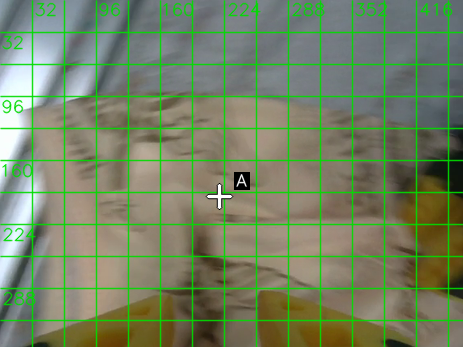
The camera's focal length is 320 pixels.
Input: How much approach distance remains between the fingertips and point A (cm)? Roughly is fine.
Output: Only counting the approach direction, point A is forward of the fingertip plane by 9 centimeters.
